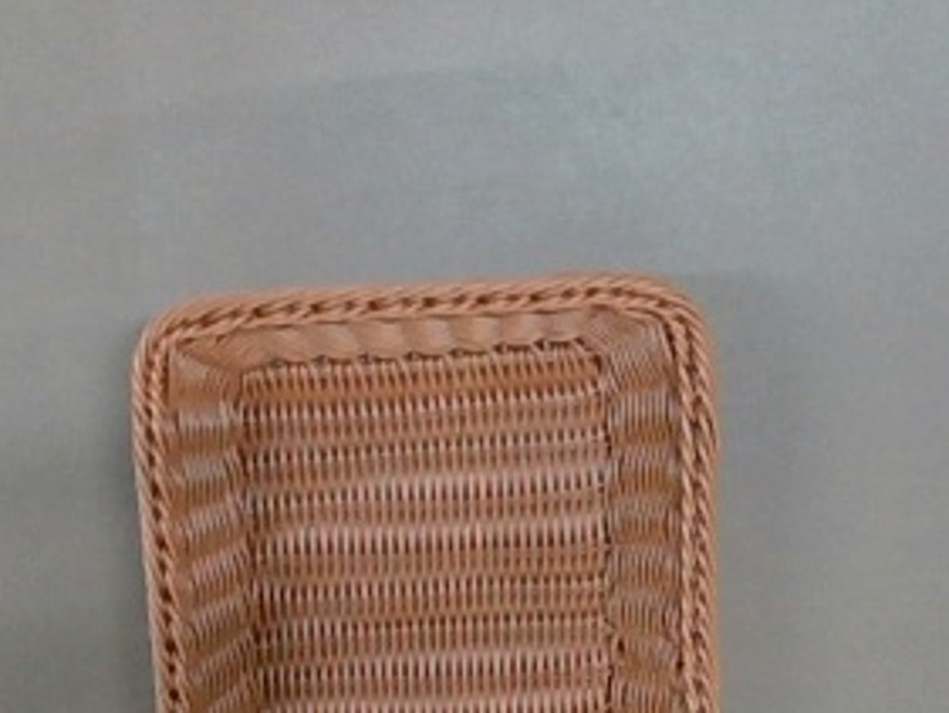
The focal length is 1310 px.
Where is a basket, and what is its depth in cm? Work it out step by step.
Pixel: (433, 498)
Edge pixels: (161, 675), (714, 646)
Size in the image = sqrt((714 - 161)^2 + (675 - 646)^2) = 554 px
Actual size ≈ 24.3 cm
Depth = focal length * actual size / size in the image = 1310 * 24.3 / 554 = 57.5 cm
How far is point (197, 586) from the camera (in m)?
0.587
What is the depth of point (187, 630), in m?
0.583
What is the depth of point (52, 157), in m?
0.595
